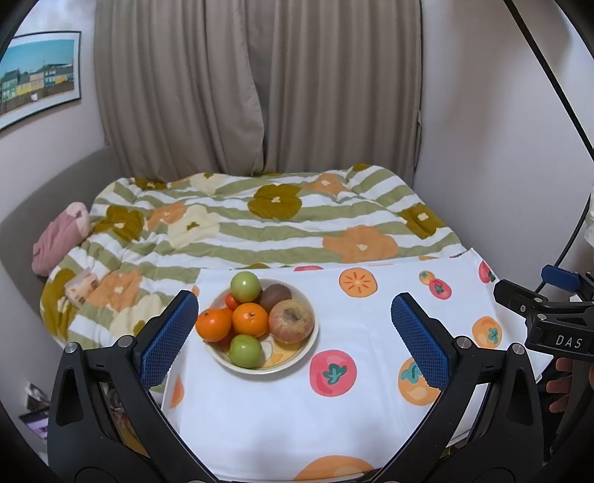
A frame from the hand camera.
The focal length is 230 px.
The distance from the camera to point (231, 97) comes out to 105.5 centimeters.
Point (308, 197) has a depth from the camera of 101.8 centimeters.
Comparing point (413, 143) with point (249, 313), the nearer to the camera is point (249, 313).
The distance of point (308, 197) from point (413, 143) is about 89.4 centimeters.
Looking through the camera, point (423, 68) is about 103.5 centimeters away.
The straight-line distance between point (233, 110) and point (231, 97) is 7.5 centimeters.
Point (222, 200) lies at roughly 109.8 centimeters from the camera.
The estimated distance from point (423, 68) to point (249, 313) is 163.4 centimeters.
